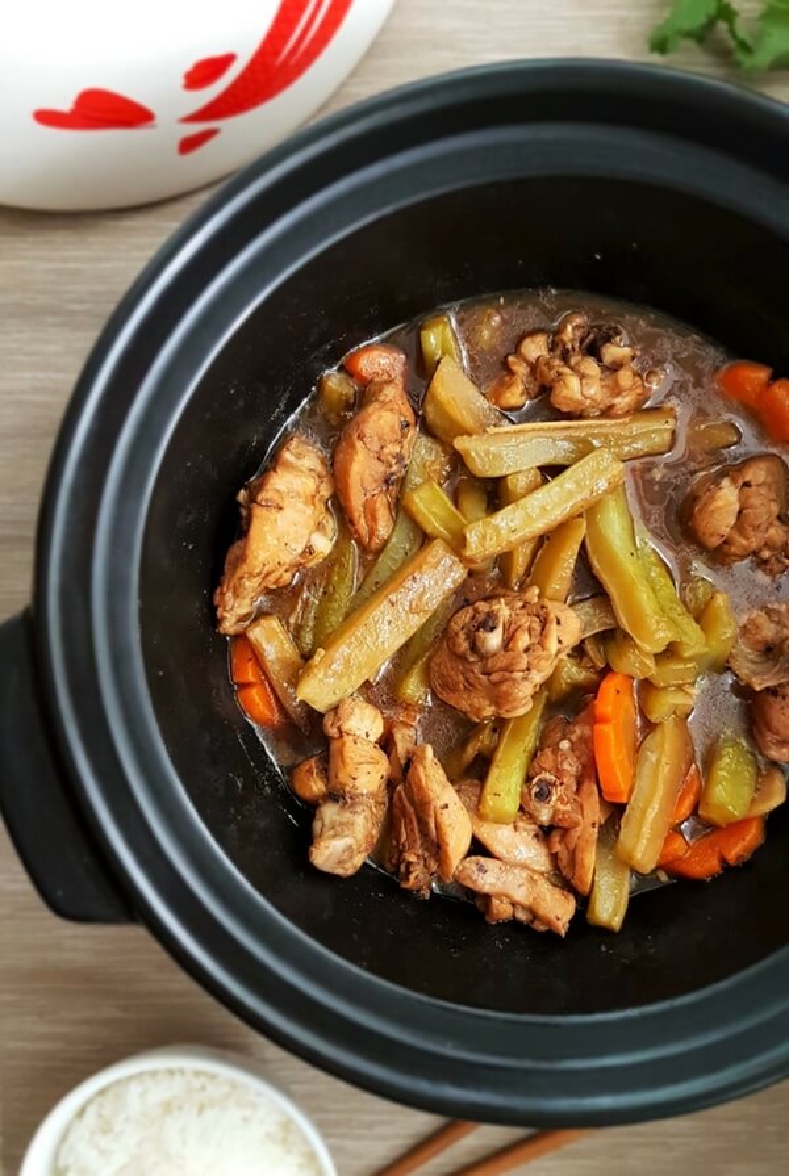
Estimate how far from the lens the chicken piece at x=278, y=532 is. A rough figure will do. Say it as you would aloud.
four hundred seventy-six millimetres
Tell me the distance from the viewpoint to the carrot slice at x=616, y=736. A rough figure will do. Say it as you would aloud.
four hundred ninety millimetres
Where along the depth axis is the surface at x=751, y=785, counting from the camera? A rough figure will do. Say it as you would aloud.
five hundred one millimetres
Depth reading at the surface at x=384, y=867? A rough figure will do. Say it as you would aloud.
five hundred five millimetres
Tell me how far into the scene the surface at x=316, y=229 sits, measured from the camera. A rough figure will do. Say it as you would aloud.
four hundred forty-three millimetres
The surface at x=521, y=139 is how far from the camera? A rough figure will do. Say it as you would aloud.
four hundred forty millimetres
